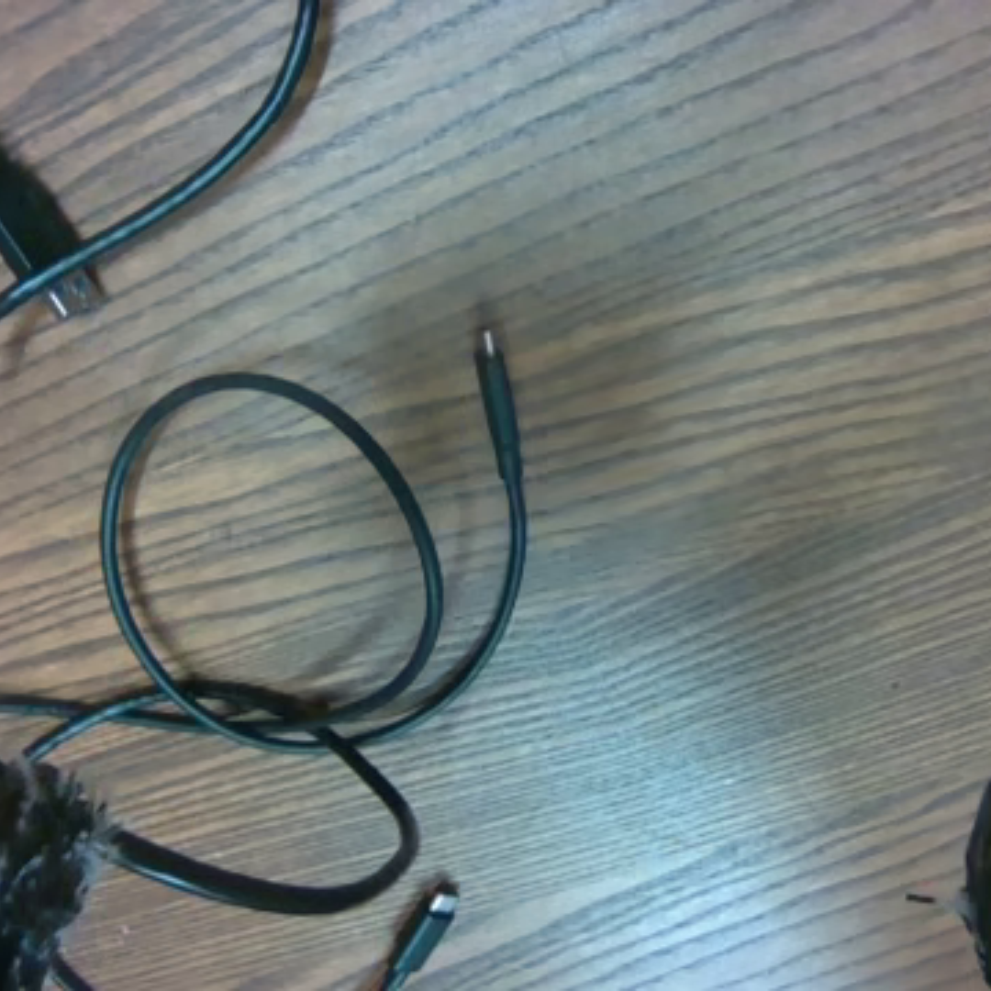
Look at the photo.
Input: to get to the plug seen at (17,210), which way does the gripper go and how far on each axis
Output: Left: 13.1 centimeters, up: 4.3 centimeters, forward: 15.7 centimeters
